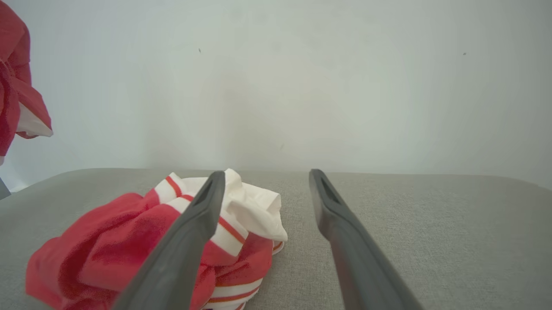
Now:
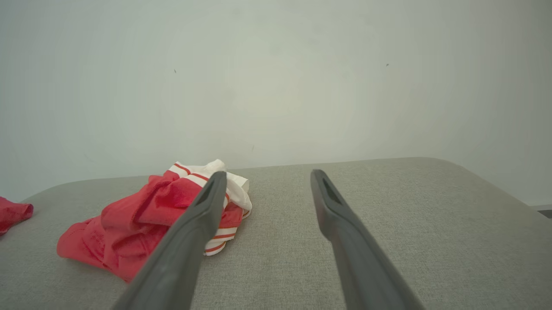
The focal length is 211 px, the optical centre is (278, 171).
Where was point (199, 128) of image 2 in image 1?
[222, 119]
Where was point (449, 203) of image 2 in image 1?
out of view
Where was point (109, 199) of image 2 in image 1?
[110, 200]
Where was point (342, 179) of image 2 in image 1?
[407, 204]
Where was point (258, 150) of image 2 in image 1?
[288, 149]
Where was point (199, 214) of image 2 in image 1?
on the gripper
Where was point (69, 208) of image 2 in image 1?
[66, 206]
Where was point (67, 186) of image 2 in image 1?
[74, 175]
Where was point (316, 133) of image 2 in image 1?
[361, 134]
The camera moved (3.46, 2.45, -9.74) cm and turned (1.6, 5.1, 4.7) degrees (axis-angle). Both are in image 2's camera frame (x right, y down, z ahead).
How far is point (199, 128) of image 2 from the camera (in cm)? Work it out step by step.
In image 1: (222, 119)
Lens distortion: small
Corrected for the turn = (222, 119) rotated by (-1.6, -5.1, -4.7) degrees = (198, 129)
Disparity in x = 198 - 199 = -1 px, too small to triangulate
Estimated depth ≈ 65.3 cm
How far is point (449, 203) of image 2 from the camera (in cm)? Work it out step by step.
In image 1: out of view, so can't triangulate
Estimated depth ≈ 31.3 cm
